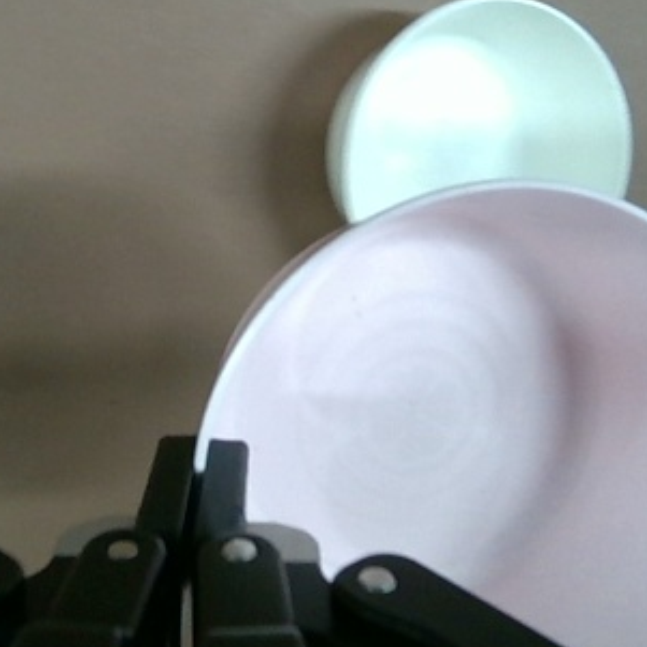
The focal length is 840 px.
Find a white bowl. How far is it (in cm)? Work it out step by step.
Pixel: (493, 89)
Opposite edges: (333, 116), (622, 89)
Size in the image = sqrt((622 - 333)^2 + (116 - 89)^2) = 290 px
Physical size ≈ 11.4 cm
Depth = focal length * physical size / size in the image = 840 * 11.4 / 290 = 33.0 cm
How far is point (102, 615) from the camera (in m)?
0.101
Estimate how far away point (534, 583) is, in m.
0.187
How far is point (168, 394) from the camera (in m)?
0.327
